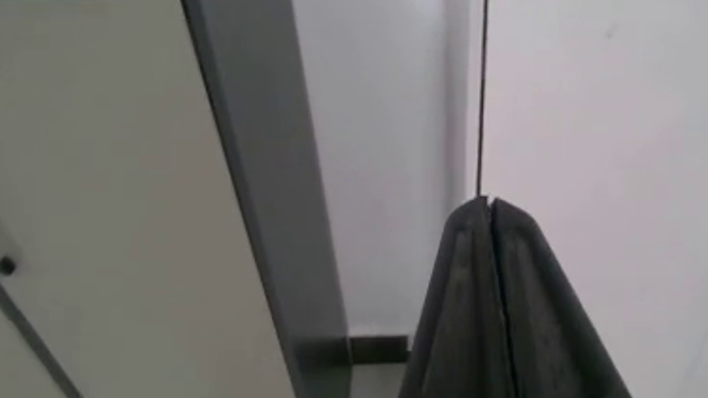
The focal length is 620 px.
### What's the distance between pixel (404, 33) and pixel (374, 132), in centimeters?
13

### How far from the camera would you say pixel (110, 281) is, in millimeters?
561

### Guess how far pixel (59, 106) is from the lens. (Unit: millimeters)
459

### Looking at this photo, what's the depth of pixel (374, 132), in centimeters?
75

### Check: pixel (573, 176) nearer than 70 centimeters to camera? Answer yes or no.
Yes.

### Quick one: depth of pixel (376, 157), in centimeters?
77

